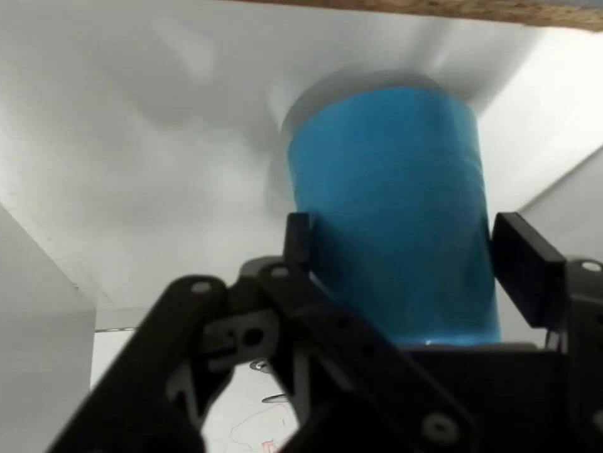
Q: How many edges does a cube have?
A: Twelve
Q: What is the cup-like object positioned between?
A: The gripper's jaws
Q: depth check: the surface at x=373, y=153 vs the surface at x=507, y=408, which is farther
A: I think the surface at x=373, y=153.
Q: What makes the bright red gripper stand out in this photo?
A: The gripper is black, not bright red.
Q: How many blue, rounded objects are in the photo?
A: One
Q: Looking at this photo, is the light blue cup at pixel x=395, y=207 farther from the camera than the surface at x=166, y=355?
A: Yes
